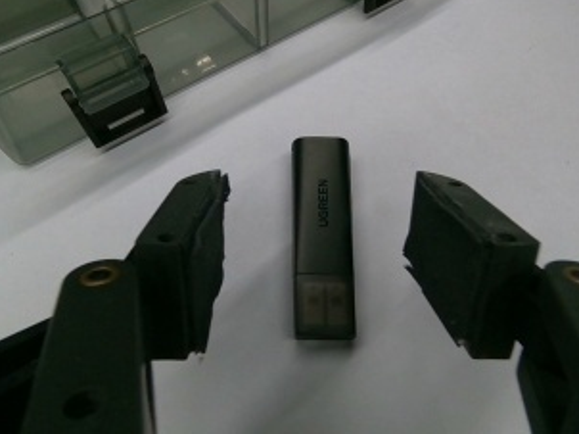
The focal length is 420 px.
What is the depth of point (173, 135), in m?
0.144
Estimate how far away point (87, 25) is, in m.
0.111
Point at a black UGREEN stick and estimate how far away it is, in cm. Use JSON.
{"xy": [323, 233], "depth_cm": 11.9}
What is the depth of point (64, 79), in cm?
11.7
